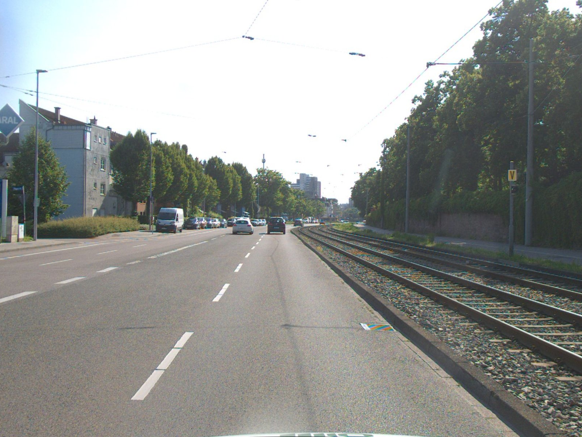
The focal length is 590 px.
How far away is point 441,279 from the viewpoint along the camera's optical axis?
15998 millimetres

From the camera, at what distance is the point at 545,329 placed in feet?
29.5

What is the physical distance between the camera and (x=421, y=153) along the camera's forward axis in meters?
62.3

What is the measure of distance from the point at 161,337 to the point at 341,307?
3943 millimetres

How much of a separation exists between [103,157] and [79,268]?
55006mm

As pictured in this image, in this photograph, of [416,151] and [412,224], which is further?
[416,151]

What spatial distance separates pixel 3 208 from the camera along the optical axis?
113ft

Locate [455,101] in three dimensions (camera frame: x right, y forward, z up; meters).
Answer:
(12.24, 43.53, 8.30)

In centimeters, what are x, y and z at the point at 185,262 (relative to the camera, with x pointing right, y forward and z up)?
(-357, 1989, -142)

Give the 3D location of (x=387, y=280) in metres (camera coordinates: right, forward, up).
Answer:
(2.54, 15.38, -1.56)

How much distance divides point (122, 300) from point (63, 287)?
2367 mm

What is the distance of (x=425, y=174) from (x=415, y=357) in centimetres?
4955

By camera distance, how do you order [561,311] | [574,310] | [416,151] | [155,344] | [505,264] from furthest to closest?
[416,151] > [505,264] > [574,310] > [561,311] > [155,344]

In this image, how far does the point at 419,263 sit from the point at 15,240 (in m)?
22.9

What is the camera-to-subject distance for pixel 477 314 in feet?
31.8

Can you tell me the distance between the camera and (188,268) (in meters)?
17.9

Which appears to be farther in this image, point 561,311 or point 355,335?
point 561,311

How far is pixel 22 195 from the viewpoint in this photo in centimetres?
4920

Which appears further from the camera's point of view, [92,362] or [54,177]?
[54,177]

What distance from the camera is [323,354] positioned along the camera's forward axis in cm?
669

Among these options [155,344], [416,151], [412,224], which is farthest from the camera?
[416,151]

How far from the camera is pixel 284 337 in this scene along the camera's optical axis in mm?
7635

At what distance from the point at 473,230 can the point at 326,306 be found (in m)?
33.4
